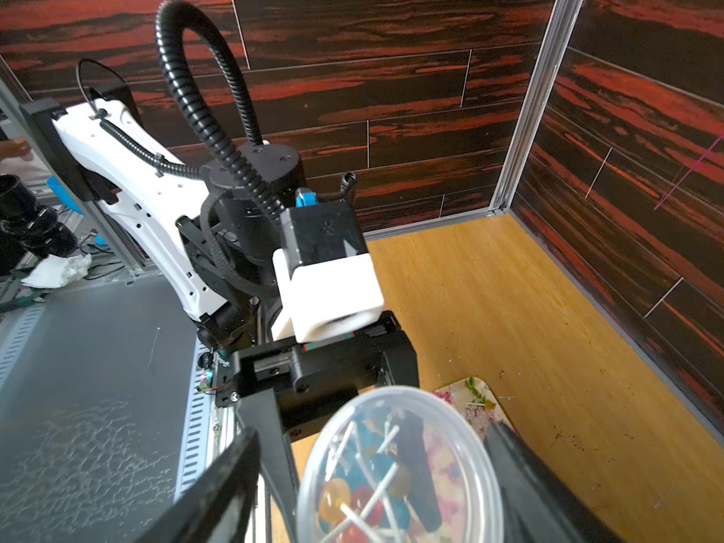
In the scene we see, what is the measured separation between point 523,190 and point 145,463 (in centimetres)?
99.7

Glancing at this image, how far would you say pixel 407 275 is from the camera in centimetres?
72.8

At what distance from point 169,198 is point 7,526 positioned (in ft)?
1.714

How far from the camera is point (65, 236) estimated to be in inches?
31.32

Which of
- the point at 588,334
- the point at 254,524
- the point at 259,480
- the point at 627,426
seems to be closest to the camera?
the point at 254,524

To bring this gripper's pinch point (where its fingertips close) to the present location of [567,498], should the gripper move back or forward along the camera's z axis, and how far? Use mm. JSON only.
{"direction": "back", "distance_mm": 29}

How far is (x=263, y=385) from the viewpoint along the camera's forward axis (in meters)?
0.165

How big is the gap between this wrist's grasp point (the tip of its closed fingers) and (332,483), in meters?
0.015

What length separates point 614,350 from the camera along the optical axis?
1.920 feet

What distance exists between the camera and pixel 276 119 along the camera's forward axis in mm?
632

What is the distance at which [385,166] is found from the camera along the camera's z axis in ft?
2.507

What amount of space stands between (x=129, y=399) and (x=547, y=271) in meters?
0.906

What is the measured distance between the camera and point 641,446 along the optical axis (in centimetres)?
47.5

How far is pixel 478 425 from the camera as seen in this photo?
19.71 inches

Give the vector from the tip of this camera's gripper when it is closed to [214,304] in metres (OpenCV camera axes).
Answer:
(-0.232, -0.002, 0.382)

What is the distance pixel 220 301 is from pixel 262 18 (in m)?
0.452

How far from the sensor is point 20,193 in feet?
2.312

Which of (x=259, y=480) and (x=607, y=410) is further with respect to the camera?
(x=607, y=410)

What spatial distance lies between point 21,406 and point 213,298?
1.388 feet

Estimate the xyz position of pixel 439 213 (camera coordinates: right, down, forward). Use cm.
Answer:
(23.7, -16.4, 91.7)

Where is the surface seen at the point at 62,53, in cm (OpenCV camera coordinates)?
(-48.1, -32.6, 48.9)

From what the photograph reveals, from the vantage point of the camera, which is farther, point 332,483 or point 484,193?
point 484,193

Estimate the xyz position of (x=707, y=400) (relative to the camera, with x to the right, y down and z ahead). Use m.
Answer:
(0.576, 0.201, 0.500)

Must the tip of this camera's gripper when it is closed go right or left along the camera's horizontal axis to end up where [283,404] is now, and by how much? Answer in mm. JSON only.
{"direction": "left", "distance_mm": 44}

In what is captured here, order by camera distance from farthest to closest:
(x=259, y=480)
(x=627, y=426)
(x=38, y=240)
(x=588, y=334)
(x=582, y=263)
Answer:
(x=38, y=240), (x=582, y=263), (x=588, y=334), (x=627, y=426), (x=259, y=480)

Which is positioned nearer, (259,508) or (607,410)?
(259,508)

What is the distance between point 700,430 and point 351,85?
837 millimetres
